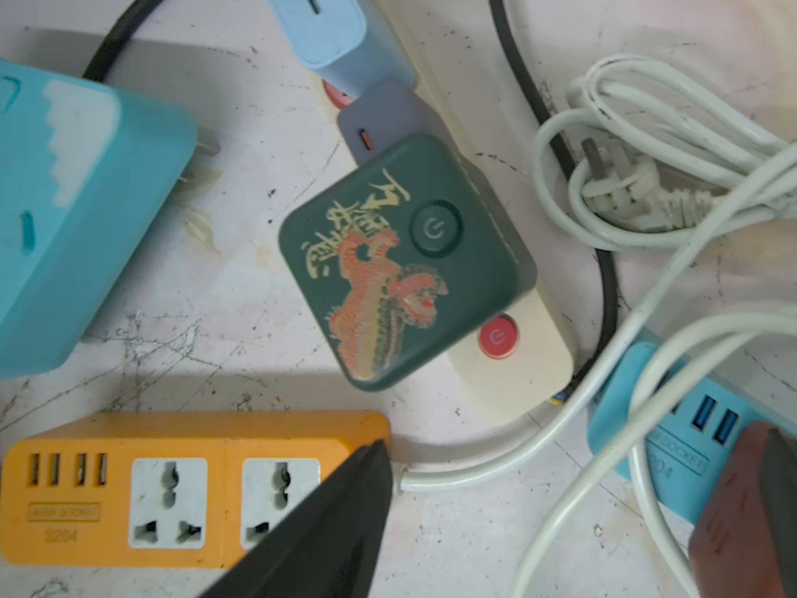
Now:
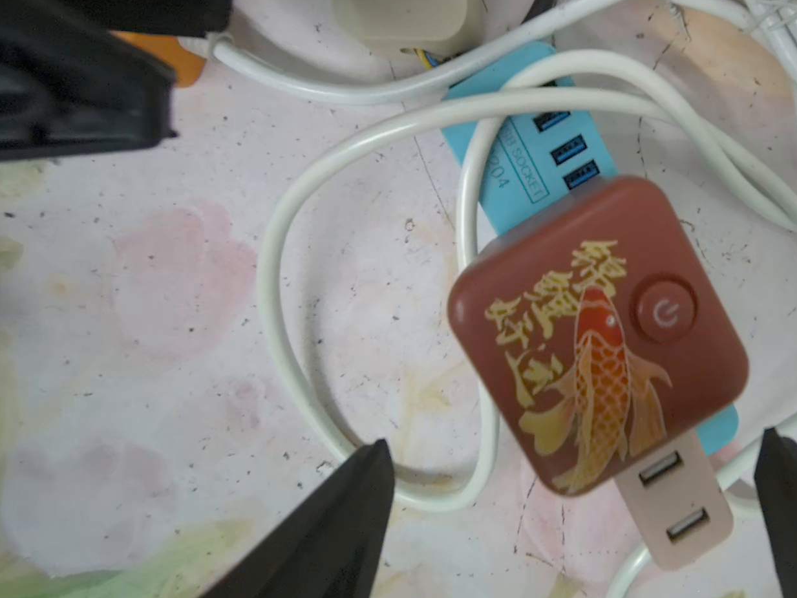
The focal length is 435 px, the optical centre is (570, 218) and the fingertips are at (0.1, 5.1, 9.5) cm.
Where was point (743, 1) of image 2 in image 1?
[765, 205]
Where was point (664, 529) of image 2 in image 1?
out of view
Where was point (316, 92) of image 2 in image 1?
[486, 474]
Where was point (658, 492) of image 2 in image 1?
out of view
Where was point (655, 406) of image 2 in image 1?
out of view
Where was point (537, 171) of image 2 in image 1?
[689, 446]
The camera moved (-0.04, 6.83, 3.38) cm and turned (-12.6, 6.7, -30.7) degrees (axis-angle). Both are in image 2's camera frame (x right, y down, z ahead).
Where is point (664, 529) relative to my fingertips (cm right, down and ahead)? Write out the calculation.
Match in image 1: out of view, so can't triangulate
Depth ≈ 12.1 cm
Right of the camera ≈ 2.6 cm
Down from the camera ≈ 8.1 cm
Offset = (right, down, depth) - fingertips = (2.6, 8.1, 12.1) - (0.1, 5.1, 9.5) = (2.5, 3.0, 2.6) cm
Between the fingers? no
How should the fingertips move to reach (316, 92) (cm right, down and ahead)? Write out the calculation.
Match in image 1: (486, 474)
Lens distortion: small, but non-square pixels can throw off triangulation
Depth ≈ 16.3 cm
Right of the camera ≈ -9.5 cm
Down from the camera ≈ -4.4 cm
Offset = (right, down, depth) - fingertips = (-9.5, -4.4, 16.3) - (0.1, 5.1, 9.5) = (-9.6, -9.5, 6.8) cm
Between the fingers? no
